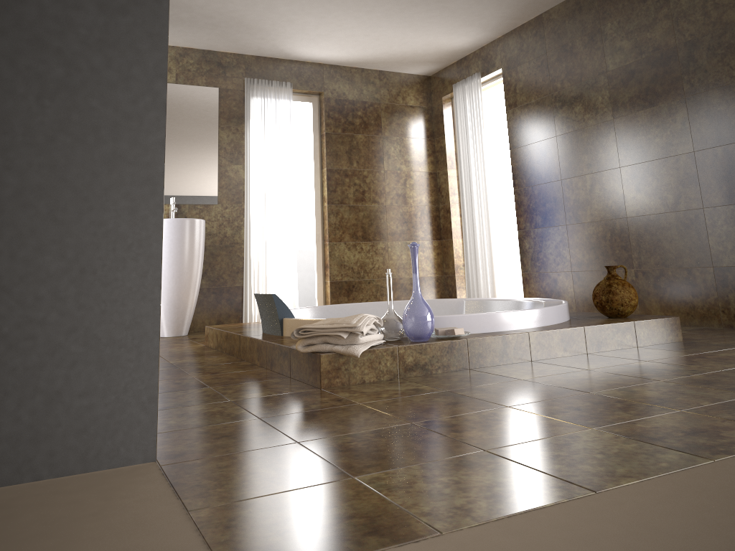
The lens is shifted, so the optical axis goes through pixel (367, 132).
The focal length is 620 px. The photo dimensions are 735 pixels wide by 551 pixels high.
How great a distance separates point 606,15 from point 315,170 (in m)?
2.98

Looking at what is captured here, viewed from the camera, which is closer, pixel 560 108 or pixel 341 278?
pixel 560 108

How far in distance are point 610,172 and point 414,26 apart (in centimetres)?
204

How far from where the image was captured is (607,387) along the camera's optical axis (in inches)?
82.0

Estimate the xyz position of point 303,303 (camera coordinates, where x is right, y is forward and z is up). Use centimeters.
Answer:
(-86, 827, -227)

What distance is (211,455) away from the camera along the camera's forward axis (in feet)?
4.88

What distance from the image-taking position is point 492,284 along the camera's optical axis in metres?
5.53

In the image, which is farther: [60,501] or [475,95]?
[475,95]

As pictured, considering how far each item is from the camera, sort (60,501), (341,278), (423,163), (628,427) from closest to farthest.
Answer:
(60,501) → (628,427) → (341,278) → (423,163)

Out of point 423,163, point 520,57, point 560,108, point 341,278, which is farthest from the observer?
point 423,163

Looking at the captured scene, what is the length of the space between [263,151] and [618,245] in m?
3.13

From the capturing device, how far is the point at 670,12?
4.14 m

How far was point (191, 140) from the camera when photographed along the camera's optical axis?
5.49 m

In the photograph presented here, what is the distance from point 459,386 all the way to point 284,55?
426 centimetres

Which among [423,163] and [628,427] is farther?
[423,163]

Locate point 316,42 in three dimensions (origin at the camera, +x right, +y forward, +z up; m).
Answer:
(-0.46, 5.69, 0.83)

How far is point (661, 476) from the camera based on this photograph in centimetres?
121

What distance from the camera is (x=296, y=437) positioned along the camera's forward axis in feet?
5.32

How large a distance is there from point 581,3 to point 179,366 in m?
3.84

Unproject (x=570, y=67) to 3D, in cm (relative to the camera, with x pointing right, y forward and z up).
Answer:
(161, 493, 52)

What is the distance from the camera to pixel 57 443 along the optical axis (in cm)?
139

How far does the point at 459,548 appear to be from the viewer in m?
0.94

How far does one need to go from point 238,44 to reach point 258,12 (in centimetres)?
75
